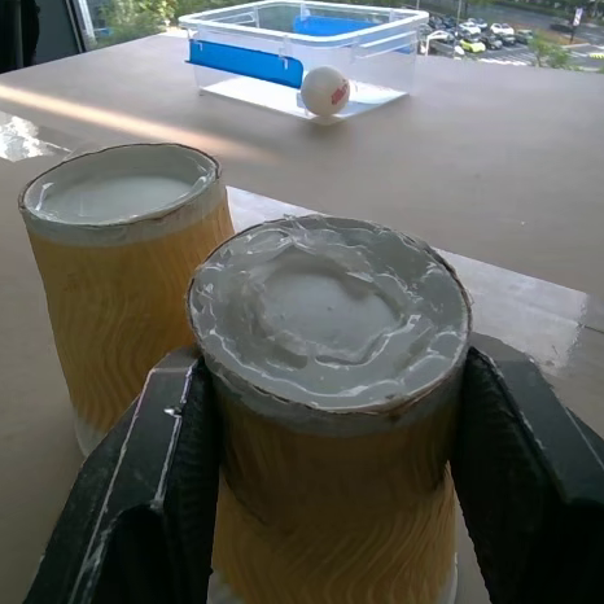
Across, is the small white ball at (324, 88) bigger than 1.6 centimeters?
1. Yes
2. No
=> 1
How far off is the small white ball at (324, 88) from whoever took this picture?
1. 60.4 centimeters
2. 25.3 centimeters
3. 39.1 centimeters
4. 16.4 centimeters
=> 3
